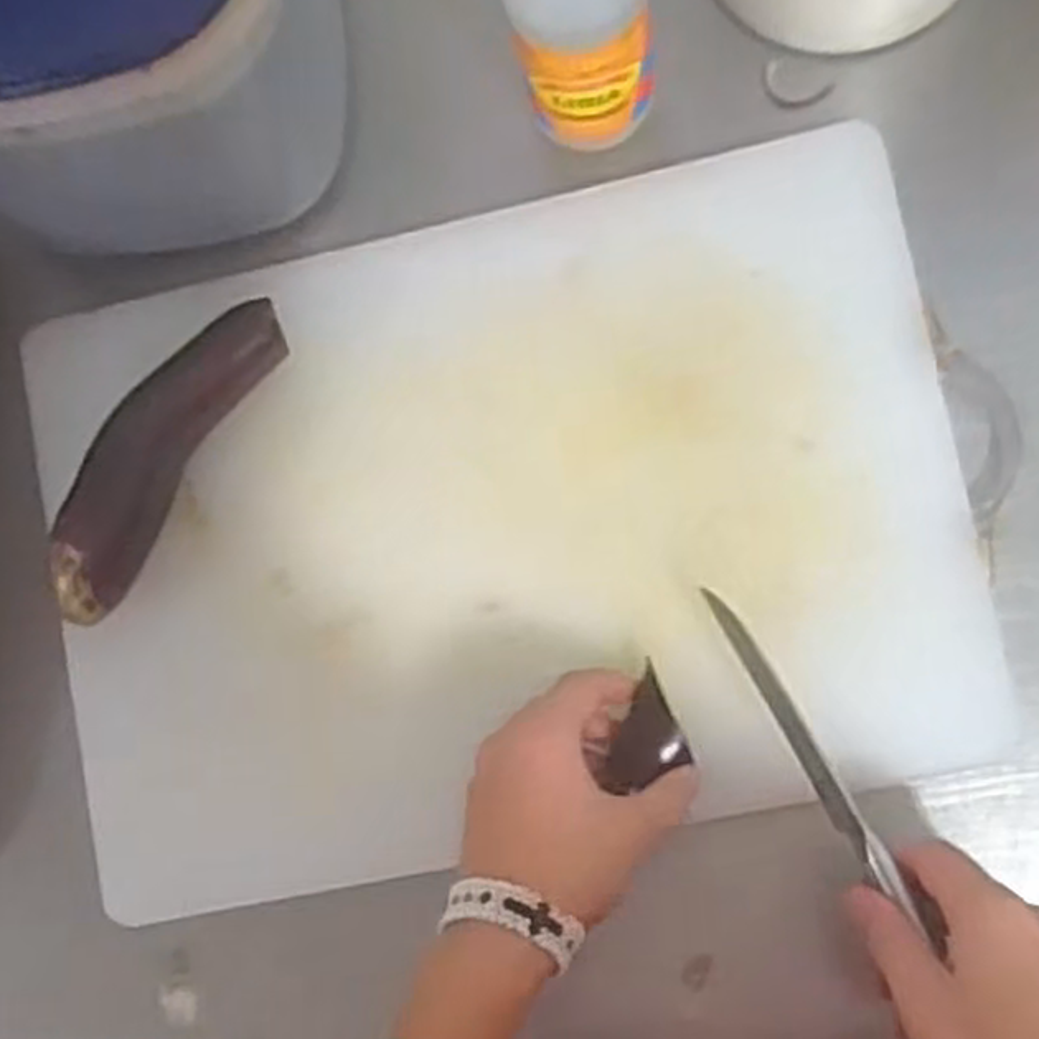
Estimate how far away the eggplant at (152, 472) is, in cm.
57.8
